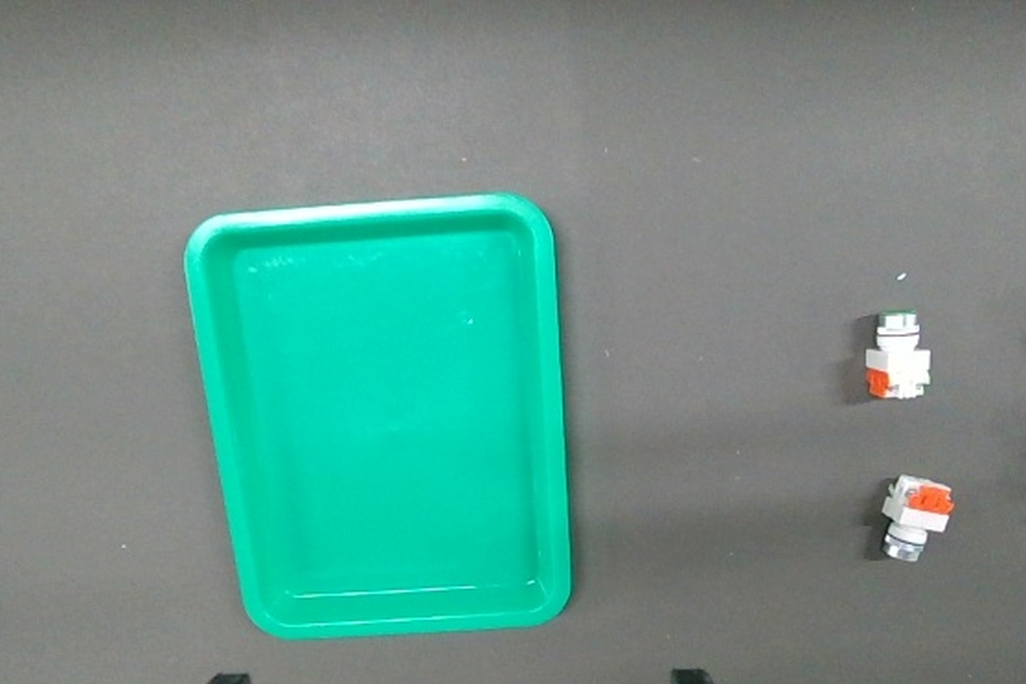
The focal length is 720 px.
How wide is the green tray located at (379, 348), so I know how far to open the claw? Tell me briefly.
It measures about 26.1 cm.
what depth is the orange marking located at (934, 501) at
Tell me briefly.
54.5 cm.
